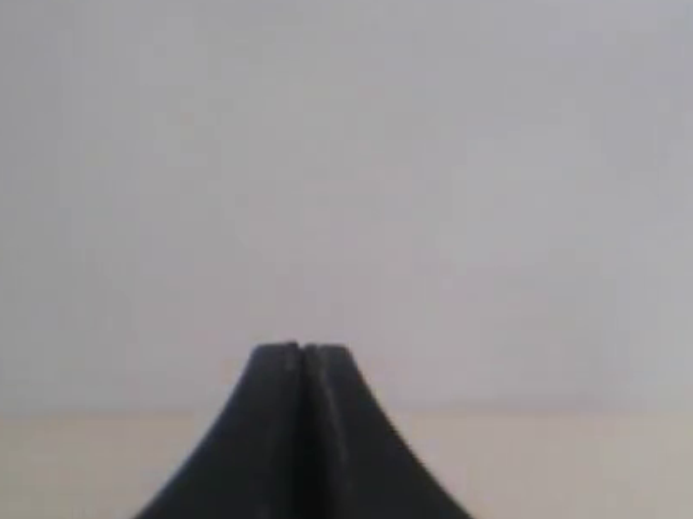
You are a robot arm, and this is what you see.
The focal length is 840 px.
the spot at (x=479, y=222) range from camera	721 mm
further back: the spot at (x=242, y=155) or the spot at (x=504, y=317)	the spot at (x=504, y=317)
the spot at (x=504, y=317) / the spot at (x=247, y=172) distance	272 mm
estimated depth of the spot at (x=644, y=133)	708 mm
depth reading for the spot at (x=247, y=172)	665 mm
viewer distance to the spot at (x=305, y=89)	644 mm
